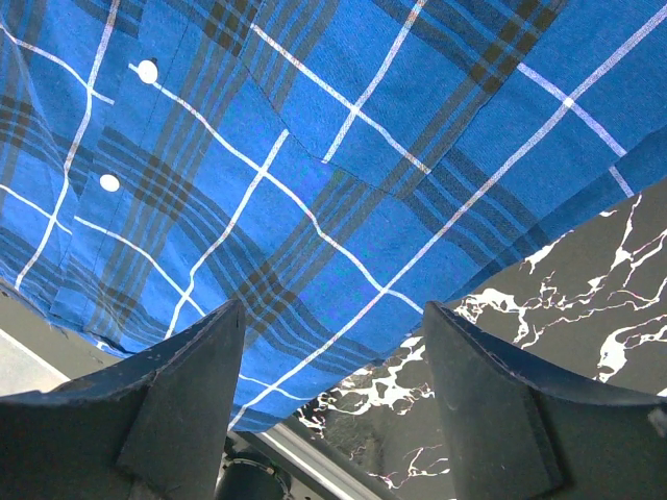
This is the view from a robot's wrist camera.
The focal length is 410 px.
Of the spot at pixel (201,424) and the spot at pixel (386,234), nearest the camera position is the spot at pixel (201,424).
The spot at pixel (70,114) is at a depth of 269 millimetres.
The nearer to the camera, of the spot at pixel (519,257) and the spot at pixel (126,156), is the spot at pixel (519,257).
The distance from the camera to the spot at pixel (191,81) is 239 millimetres.
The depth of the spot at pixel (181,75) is 238 millimetres.
